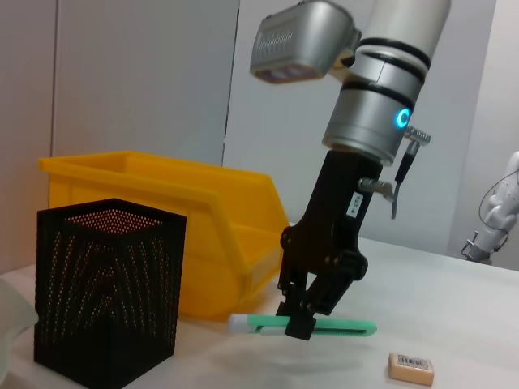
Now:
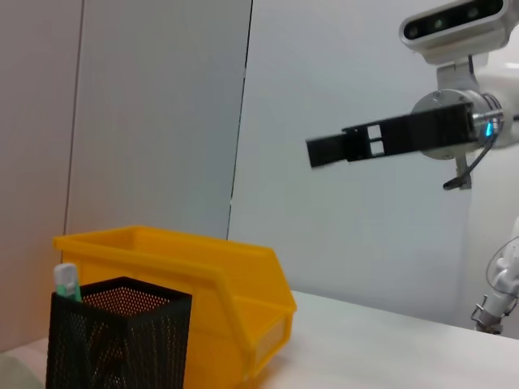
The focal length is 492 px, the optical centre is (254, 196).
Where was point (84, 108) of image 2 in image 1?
[67, 19]
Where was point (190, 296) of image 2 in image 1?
[184, 217]
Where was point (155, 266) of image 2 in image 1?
[147, 189]
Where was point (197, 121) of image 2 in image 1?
[190, 41]
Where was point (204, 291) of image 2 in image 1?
[199, 214]
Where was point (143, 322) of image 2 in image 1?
[135, 241]
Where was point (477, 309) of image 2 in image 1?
[467, 244]
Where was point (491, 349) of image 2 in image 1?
[486, 279]
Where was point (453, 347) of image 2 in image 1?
[448, 276]
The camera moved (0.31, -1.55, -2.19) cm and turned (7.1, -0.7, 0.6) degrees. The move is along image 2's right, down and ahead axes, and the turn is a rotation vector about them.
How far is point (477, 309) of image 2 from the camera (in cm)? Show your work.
Same point in image 1: (467, 244)
Lens distortion: small
Corrected for the turn = (467, 244) rotated by (-7.1, 0.7, -0.6) degrees = (479, 305)
Disparity in y = 305 - 309 = -4 px, too small to triangulate
Depth ≈ 190.3 cm
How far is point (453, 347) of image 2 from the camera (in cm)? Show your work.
Same point in image 1: (448, 276)
Lens distortion: small
Corrected for the turn = (448, 276) rotated by (-7.1, 0.7, -0.6) degrees = (462, 339)
Disparity in x = 462 - 453 = 9 px, too small to triangulate
Depth ≈ 65.0 cm
